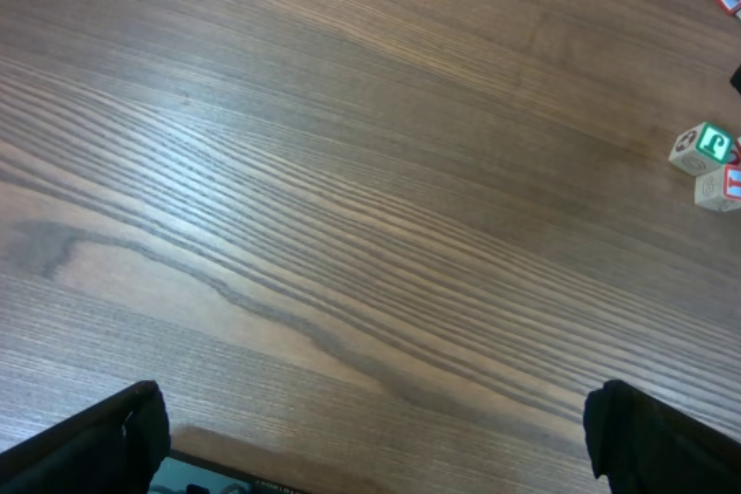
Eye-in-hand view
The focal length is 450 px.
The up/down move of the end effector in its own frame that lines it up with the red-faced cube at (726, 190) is 4.3 cm down.
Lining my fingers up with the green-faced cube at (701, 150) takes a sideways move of 26.4 cm right.
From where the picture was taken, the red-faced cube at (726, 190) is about 35.9 cm away.
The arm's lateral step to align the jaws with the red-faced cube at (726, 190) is 27.8 cm right.
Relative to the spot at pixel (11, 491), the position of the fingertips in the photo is higher.
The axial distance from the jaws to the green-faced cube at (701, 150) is 29.6 cm.
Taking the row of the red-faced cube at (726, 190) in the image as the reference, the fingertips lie below it.
